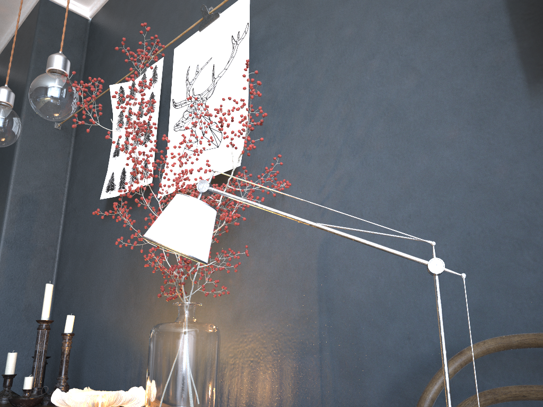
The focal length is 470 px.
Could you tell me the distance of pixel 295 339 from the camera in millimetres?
1263

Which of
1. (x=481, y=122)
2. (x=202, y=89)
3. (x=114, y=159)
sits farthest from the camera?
(x=114, y=159)

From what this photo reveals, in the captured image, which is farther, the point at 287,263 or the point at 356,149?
the point at 287,263

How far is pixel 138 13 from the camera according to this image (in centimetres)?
249

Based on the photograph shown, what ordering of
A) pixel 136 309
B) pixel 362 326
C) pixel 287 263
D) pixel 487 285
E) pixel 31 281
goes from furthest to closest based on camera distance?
pixel 31 281, pixel 136 309, pixel 287 263, pixel 362 326, pixel 487 285

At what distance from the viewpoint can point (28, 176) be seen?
257cm

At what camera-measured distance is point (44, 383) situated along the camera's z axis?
7.78ft

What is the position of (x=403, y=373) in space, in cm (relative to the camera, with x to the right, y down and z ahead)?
(29, 35, 102)

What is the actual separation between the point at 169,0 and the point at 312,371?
1866 millimetres

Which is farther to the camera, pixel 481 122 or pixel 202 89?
pixel 202 89

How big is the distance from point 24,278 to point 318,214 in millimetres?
1855

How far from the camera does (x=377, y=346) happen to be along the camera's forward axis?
42.6 inches

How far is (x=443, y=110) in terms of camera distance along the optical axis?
109 cm

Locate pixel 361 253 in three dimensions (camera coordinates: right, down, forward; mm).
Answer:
(224, 106, 1165)

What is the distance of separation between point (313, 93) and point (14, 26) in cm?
268

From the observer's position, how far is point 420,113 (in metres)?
1.13

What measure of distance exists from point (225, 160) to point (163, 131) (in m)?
0.68

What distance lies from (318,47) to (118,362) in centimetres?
143

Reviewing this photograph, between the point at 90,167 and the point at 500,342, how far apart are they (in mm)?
2250

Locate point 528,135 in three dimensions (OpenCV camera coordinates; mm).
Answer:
(514, -151, 939)

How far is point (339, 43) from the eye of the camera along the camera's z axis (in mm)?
1373

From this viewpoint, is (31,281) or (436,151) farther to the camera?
(31,281)

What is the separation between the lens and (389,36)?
124 centimetres
